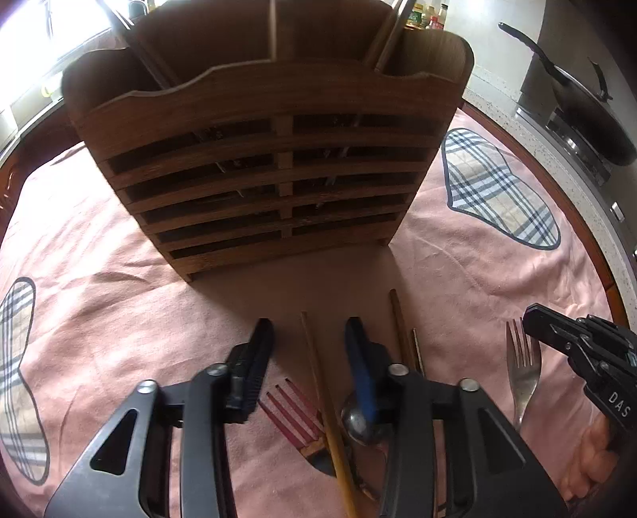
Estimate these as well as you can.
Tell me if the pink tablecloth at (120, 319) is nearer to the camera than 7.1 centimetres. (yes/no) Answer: No
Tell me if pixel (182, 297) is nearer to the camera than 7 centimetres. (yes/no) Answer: No
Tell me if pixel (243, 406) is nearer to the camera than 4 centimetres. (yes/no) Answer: No
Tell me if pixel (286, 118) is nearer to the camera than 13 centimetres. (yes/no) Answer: Yes
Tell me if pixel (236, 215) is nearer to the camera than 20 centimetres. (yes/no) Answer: Yes
